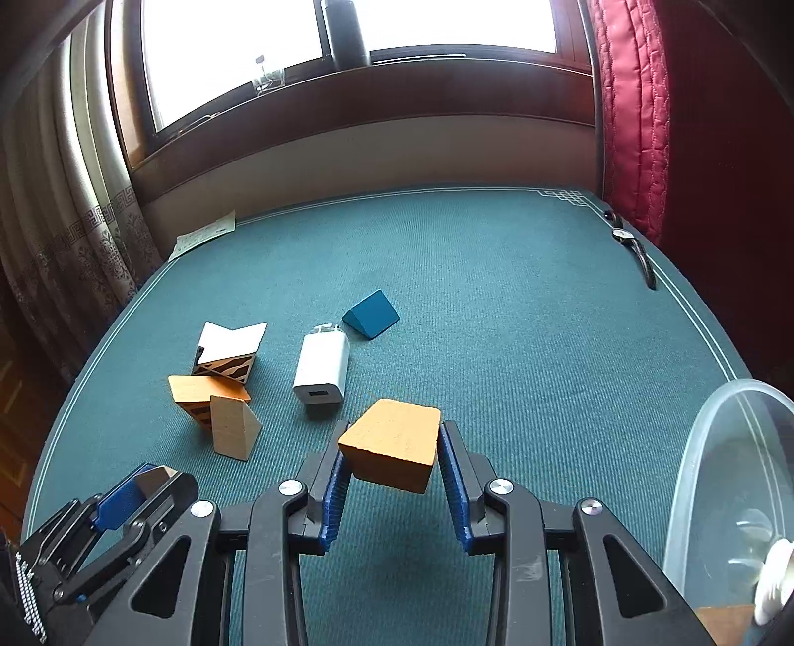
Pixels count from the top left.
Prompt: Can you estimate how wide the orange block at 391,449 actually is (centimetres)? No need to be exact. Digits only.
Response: 3

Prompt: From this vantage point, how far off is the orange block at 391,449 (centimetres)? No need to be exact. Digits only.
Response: 9

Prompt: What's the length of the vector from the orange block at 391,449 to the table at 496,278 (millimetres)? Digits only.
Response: 207

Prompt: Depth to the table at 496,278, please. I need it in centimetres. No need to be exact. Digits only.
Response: 25

